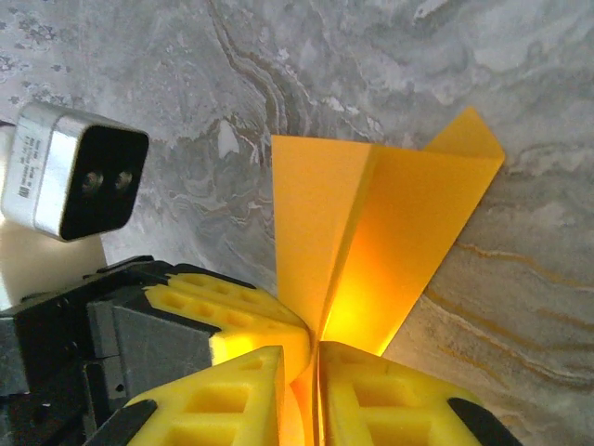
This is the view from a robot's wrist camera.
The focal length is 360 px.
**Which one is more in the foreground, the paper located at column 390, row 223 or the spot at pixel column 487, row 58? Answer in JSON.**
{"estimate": "spot at pixel column 487, row 58"}

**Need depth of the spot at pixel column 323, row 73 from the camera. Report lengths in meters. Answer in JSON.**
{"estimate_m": 0.117}

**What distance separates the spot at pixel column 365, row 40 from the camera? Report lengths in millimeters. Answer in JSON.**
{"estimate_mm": 101}

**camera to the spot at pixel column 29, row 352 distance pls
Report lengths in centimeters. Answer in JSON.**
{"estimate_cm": 10.5}

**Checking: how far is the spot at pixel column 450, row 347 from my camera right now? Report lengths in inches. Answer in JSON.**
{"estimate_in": 3.7}

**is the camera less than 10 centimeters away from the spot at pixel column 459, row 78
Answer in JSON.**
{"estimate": true}

